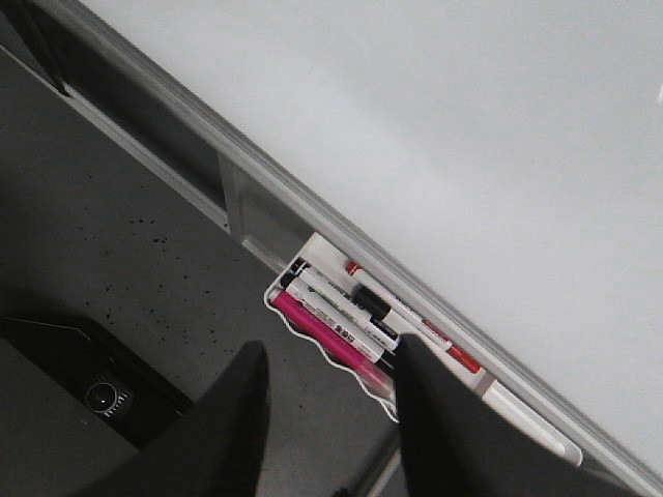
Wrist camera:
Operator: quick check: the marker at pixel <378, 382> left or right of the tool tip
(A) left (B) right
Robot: B
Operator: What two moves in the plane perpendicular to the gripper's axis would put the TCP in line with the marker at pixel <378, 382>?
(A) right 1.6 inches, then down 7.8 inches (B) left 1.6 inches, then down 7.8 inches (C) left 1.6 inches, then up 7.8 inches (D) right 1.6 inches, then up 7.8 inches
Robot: A
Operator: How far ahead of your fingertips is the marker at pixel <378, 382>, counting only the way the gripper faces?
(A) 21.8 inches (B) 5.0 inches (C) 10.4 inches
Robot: C
